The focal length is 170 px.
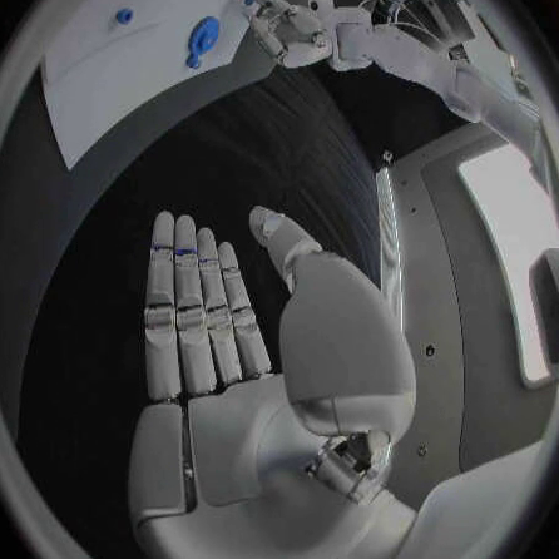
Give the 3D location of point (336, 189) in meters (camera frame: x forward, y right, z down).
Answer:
(1.031, 0.381, -0.475)

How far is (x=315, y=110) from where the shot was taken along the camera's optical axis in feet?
3.39

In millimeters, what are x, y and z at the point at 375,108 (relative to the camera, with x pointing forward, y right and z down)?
(1327, 1073, -1503)

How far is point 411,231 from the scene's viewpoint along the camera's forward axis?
1369 millimetres

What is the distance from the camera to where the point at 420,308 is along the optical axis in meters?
1.13

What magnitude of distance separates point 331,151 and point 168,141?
1121 mm

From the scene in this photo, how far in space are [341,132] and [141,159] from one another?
5.321ft

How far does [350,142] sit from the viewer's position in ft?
4.57

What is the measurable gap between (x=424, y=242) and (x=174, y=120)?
6.123 ft

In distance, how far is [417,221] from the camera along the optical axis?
1333mm

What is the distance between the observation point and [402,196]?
153.4cm

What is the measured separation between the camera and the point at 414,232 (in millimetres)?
1341

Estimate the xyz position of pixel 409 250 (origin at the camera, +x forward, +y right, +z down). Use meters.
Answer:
(1.350, 1.252, -0.225)

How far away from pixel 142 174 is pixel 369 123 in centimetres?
222.3

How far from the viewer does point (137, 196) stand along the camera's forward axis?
0.26 meters

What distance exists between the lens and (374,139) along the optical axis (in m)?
1.63

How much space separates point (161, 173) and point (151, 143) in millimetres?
73

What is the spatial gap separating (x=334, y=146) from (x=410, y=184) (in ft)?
3.71
